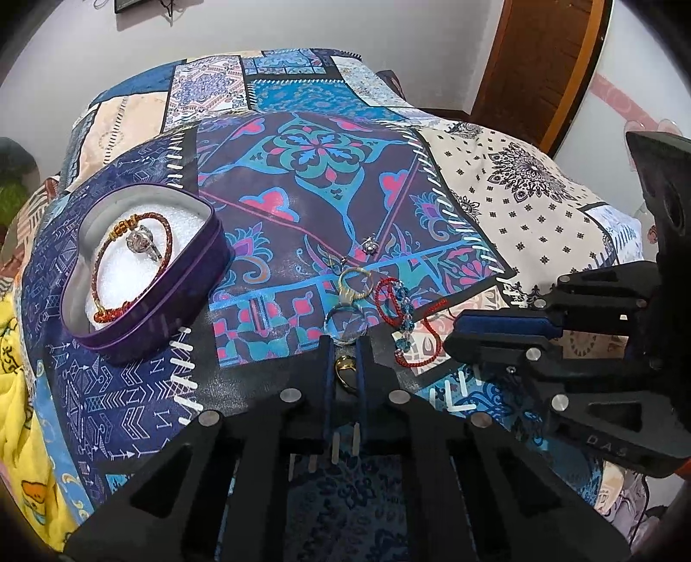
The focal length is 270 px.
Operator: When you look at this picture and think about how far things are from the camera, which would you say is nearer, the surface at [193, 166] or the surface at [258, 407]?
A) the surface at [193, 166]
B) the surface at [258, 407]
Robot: B
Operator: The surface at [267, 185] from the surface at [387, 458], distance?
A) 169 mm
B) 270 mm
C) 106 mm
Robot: A
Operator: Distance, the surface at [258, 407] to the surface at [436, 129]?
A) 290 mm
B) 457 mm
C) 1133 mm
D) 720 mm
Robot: A
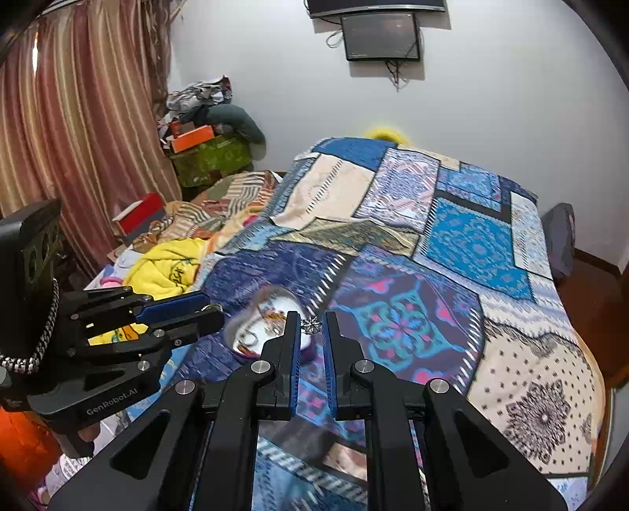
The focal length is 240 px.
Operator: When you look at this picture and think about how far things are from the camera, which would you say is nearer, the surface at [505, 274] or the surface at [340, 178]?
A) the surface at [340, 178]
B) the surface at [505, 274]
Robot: B
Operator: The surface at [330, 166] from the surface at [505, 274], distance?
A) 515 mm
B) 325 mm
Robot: A
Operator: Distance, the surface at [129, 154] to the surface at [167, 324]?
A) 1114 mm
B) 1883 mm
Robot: B
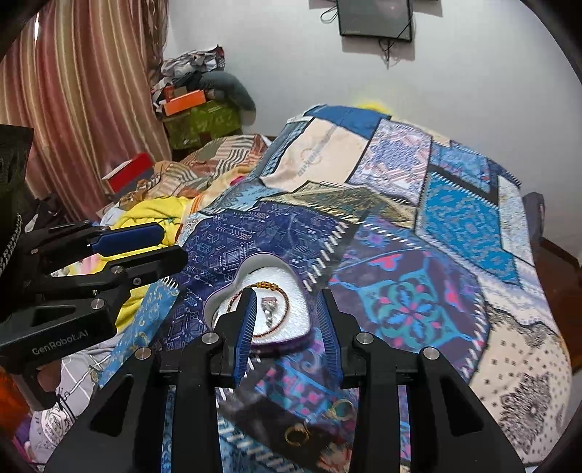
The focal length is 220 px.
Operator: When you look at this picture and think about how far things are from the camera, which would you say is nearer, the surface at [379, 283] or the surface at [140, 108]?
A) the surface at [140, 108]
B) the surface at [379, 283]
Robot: B
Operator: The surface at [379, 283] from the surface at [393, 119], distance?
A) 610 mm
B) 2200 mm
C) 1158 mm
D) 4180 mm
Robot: A
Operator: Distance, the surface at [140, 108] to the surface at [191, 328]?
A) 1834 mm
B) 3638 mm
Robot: A
